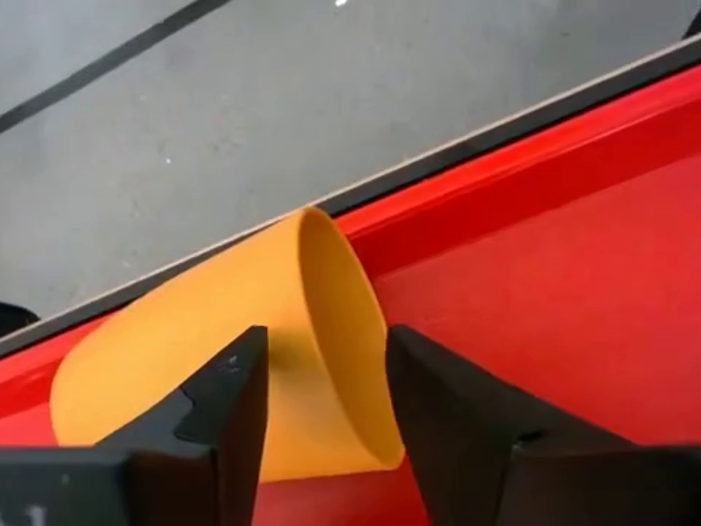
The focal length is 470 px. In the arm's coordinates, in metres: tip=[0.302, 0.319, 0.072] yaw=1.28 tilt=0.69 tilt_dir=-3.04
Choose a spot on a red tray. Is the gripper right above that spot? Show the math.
Red tray: pixel (573, 249)
Spot straight below the gripper: (327, 350)
Offset right in the picture ≈ 0.070 m
Offset up in the picture ≈ 0.037 m
Picture right, in the arm's axes = (cos(yaw), sin(yaw)) = (cos(1.28), sin(1.28)) = (0.287, 0.958)
Picture up, in the arm's axes = (-sin(yaw), cos(yaw)) = (-0.958, 0.287)
Move = offset right * picture right + offset up * picture up = 0.070 * (0.287, 0.958) + 0.037 * (-0.958, 0.287) = (-0.015, 0.078) m
Goal = tip + move = (0.302, 0.319) + (-0.015, 0.078) = (0.287, 0.397) m
Distance to move = sqrt((-0.015)^2 + 0.078^2) = 0.079 m
Lined up (within 0.02 m)? 0.079 >= 0.02, so no
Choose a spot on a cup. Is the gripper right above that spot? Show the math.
Cup: pixel (303, 383)
Spot straight below the gripper: (327, 350)
Offset right in the picture ≈ -0.006 m
Offset up in the picture ≈ -0.007 m
Picture right, in the arm's axes = (cos(yaw), sin(yaw)) = (cos(1.28), sin(1.28)) = (0.287, 0.958)
Picture up, in the arm's axes = (-sin(yaw), cos(yaw)) = (-0.958, 0.287)
Move = offset right * picture right + offset up * picture up = -0.006 * (0.287, 0.958) + (-0.007) * (-0.958, 0.287) = (0.005, -0.008) m
Goal = tip + move = (0.302, 0.319) + (0.005, -0.008) = (0.307, 0.311) m
Distance to move = sqrt(0.005^2 + (-0.008)^2) = 0.009 m
Lined up (within 0.02 m)? 0.009 < 0.02, so yes
